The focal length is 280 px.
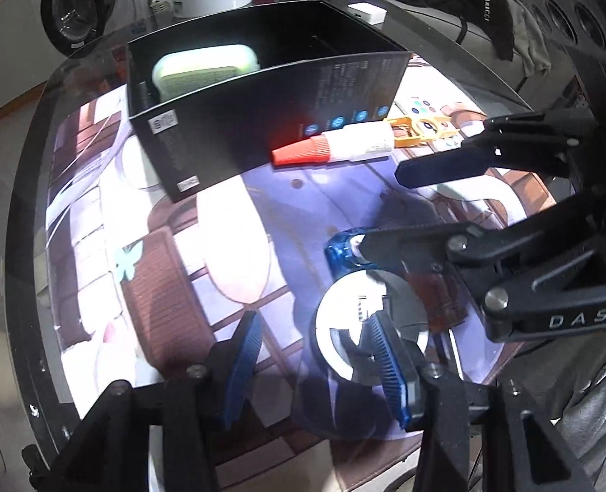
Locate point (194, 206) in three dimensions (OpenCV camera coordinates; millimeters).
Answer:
(-68, -25, 164)

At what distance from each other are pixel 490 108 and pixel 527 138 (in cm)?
23.2

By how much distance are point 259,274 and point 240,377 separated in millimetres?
71

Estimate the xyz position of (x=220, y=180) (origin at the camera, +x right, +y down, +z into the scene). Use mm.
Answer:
(-54, -42, 171)

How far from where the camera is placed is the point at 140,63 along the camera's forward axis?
0.156m

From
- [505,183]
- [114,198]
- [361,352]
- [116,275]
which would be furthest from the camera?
[505,183]

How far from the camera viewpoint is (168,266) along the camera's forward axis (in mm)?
148

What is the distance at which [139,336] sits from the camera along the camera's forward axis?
5.11 inches

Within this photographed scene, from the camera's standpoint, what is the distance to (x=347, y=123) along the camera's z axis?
0.606ft

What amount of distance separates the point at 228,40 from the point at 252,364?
0.237 meters

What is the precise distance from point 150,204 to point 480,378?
9.45 inches

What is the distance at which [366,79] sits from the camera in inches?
5.94

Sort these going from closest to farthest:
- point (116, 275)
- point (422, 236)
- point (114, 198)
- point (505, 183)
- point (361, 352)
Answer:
point (422, 236), point (361, 352), point (116, 275), point (114, 198), point (505, 183)

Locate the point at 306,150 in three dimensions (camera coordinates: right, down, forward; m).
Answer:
(0.002, -0.062, 0.171)

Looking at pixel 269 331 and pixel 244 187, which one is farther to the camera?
pixel 244 187

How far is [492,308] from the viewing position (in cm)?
6.1

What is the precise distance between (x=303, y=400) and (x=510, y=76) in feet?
4.713

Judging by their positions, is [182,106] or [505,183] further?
[505,183]

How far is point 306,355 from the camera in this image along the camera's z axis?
5.31 inches

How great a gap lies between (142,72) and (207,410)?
234 mm

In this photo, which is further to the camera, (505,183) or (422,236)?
(505,183)

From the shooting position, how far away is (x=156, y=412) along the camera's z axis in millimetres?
62

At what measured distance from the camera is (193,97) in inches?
4.23
